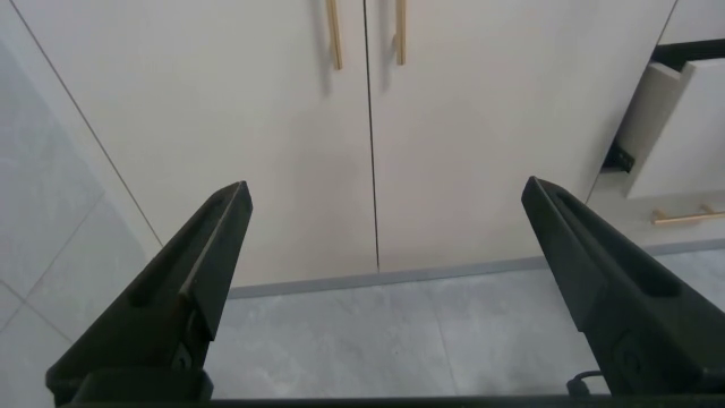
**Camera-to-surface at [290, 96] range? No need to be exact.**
about 50 centimetres

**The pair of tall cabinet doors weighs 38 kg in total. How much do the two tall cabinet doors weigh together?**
38 kg

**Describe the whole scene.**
A black two-fingered gripper is in front of pale built-in cabinets with gold-coloured handles. To the right, a drawer has been pulled open, with another drawer below it. The floor is covered in light grey tiles.

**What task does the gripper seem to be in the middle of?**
Unclear; it isn't holding anything visible

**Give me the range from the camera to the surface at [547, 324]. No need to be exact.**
about 78 centimetres

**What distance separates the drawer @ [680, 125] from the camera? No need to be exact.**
about 52 centimetres

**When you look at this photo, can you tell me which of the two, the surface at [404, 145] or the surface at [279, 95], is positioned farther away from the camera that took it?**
the surface at [404, 145]

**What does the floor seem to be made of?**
Grey tile, perhaps ceramic or stone

